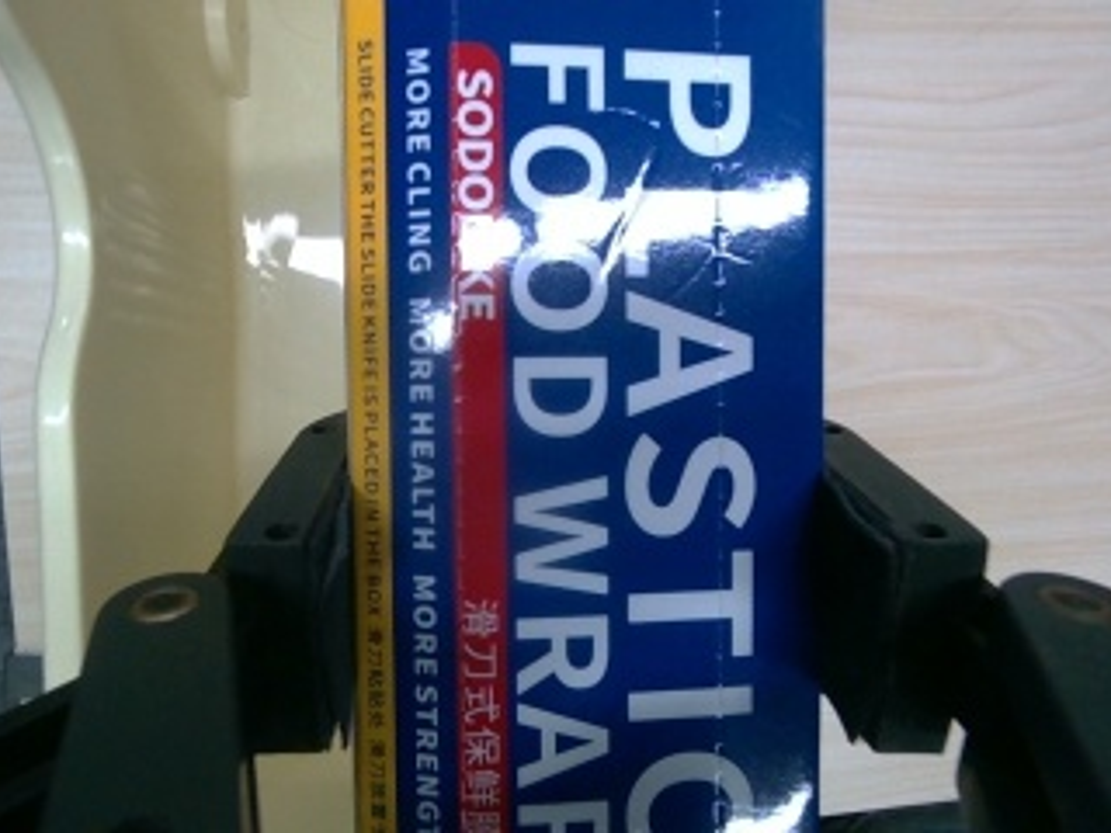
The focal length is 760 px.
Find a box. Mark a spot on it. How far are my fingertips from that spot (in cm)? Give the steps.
Where the fingertips would meet: pixel (557, 467), depth ~ 11.4 cm
Box: pixel (581, 133), depth ~ 8.3 cm
Forward = object depth - fingertip depth = 8.3 - 11.4 = -3.1 cm
Right of the fingertips ~ 0.0 cm
Down from the fingertips ~ -3.9 cm
Distance = sqrt(forward**2 + right**2 + down**2) = sqrt((-3.1)**2 + 0.0**2 + (-3.9)**2) = 5.0 cm
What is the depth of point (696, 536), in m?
0.086
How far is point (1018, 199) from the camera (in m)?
0.384
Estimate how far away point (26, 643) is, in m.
0.342
